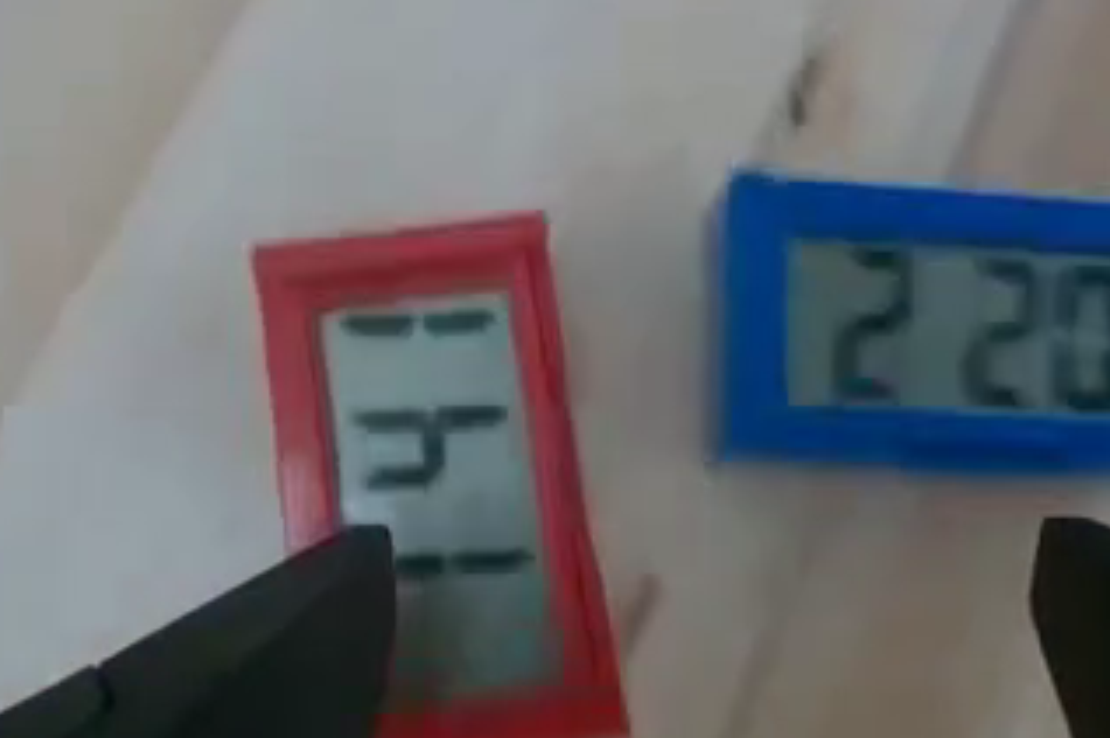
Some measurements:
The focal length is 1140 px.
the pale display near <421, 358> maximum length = 4.7 centimetres
